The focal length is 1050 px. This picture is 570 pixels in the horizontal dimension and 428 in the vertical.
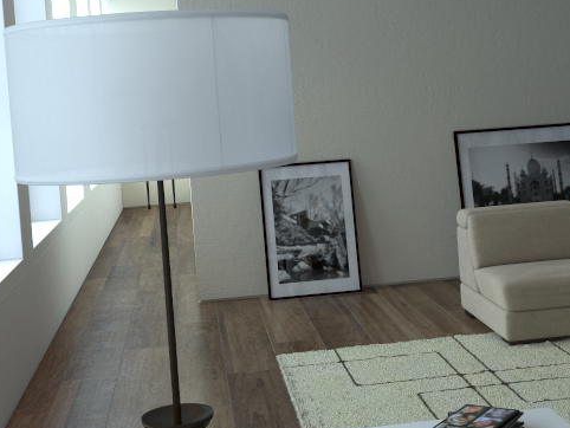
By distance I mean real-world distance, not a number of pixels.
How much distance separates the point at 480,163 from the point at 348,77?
3.98 feet

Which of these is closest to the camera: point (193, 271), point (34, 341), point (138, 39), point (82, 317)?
point (138, 39)

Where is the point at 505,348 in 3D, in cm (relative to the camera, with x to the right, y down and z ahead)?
(123, 75, 588)

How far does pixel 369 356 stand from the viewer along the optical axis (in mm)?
5936

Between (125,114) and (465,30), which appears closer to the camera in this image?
(125,114)

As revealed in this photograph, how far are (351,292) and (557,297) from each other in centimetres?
222

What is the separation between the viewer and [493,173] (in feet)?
26.1

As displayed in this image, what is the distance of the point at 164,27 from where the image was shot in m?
2.28

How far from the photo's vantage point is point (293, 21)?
777 cm

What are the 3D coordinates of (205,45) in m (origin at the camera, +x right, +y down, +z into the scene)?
(-0.18, -0.37, 2.31)

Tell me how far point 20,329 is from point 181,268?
371cm

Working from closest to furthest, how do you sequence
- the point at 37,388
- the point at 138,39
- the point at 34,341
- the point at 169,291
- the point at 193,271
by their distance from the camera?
the point at 138,39 < the point at 169,291 < the point at 37,388 < the point at 34,341 < the point at 193,271

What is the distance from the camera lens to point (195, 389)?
5622 millimetres

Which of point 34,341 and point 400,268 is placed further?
point 400,268

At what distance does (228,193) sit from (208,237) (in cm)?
36

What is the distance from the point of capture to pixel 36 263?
6568 millimetres

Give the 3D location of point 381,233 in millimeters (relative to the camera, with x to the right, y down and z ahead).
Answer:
(736, 147, 8012)

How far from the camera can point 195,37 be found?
2.30 metres

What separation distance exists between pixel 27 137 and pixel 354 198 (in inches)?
222

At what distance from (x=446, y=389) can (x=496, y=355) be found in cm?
66

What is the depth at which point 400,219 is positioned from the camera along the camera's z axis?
8.01m

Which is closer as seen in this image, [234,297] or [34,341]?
[34,341]

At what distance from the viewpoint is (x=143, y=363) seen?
246 inches
